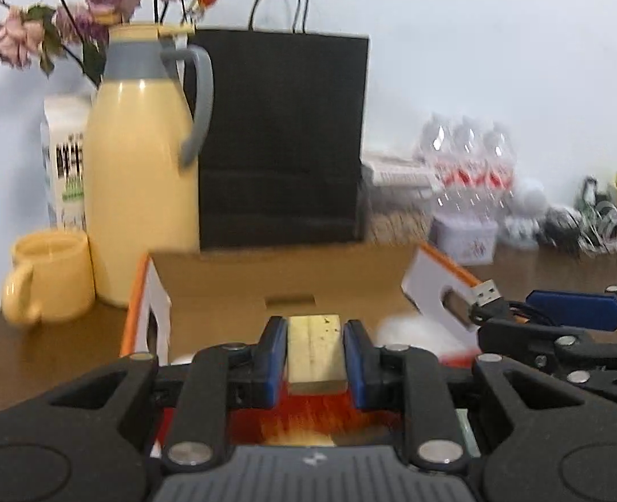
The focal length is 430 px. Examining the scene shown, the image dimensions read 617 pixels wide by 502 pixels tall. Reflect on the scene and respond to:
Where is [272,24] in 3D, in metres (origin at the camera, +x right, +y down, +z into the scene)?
(-0.060, -0.359, 0.612)

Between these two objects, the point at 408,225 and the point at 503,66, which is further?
the point at 503,66

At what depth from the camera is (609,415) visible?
0.198 feet

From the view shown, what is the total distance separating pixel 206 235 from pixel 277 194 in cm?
11.7

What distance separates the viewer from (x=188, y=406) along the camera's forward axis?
0.250 ft

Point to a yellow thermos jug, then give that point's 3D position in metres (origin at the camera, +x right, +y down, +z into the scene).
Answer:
(142, 184), at (-0.174, -0.068, 0.422)

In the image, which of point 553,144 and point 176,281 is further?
point 553,144

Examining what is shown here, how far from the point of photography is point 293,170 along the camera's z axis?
59.1 centimetres

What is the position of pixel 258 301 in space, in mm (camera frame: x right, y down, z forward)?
(-58, 59, 496)

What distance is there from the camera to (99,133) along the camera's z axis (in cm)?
40.2

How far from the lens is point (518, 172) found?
76.8 centimetres

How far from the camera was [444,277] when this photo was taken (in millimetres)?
469

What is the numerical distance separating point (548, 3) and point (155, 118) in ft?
2.516

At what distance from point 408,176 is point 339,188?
10.1 centimetres

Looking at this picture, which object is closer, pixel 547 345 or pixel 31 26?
pixel 547 345

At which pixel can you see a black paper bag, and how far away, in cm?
(283, 138), 57.5 cm

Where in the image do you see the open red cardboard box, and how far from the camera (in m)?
(280, 293), 0.500 m

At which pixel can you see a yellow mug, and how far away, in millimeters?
(48,276), 395 millimeters

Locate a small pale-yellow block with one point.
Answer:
(315,348)

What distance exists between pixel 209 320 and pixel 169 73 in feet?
0.891

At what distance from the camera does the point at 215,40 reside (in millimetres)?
520

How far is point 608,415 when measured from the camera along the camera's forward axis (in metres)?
0.060
